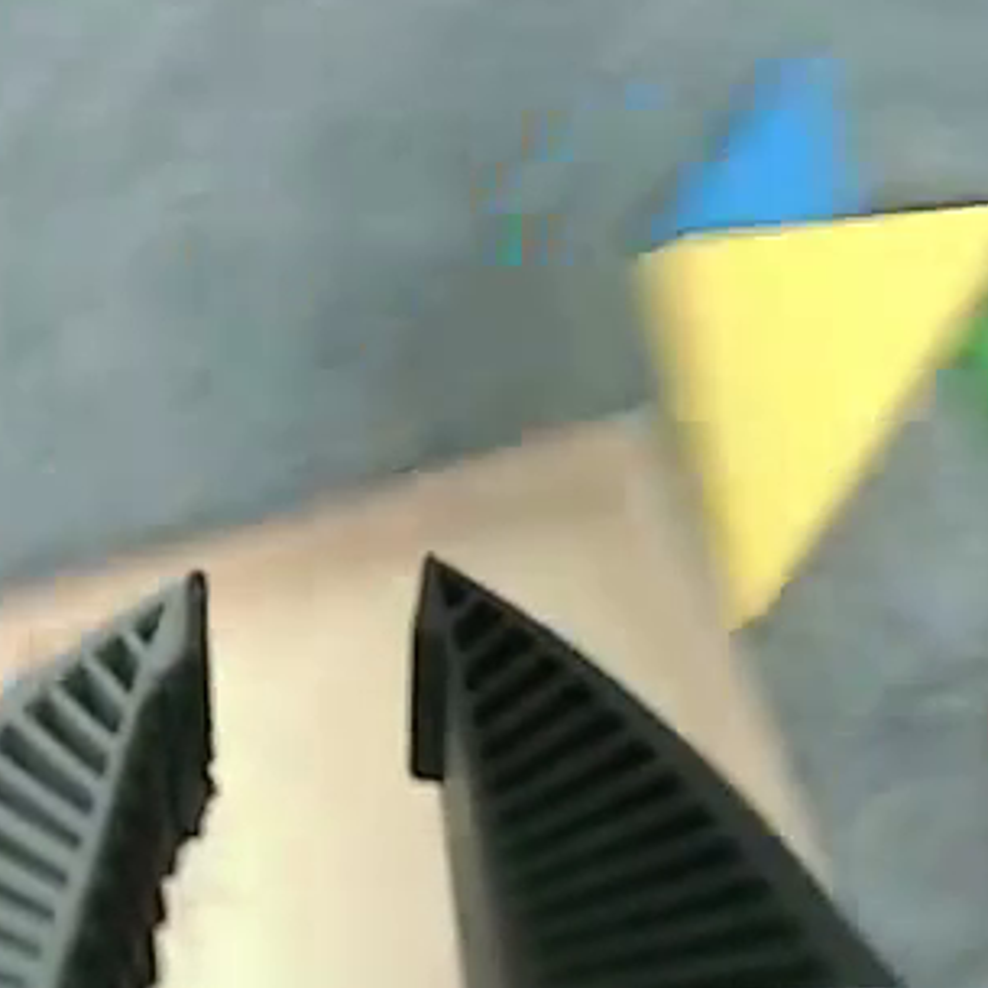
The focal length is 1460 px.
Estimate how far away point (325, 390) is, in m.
0.252
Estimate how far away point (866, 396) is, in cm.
25.2
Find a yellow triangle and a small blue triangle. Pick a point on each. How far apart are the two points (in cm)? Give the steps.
Yellow triangle: at (801, 338), depth ≈ 25.3 cm
Small blue triangle: at (779, 170), depth ≈ 26.5 cm
Difference in the image plane ≈ 3.1 cm
Depth difference = 26.5 - 25.3 = 1.2 cm
Distance = sqrt(difference in the image plane^2 + depth difference^2) = sqrt(3.1^2 + 1.2^2) = 3.3 cm
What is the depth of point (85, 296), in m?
0.252
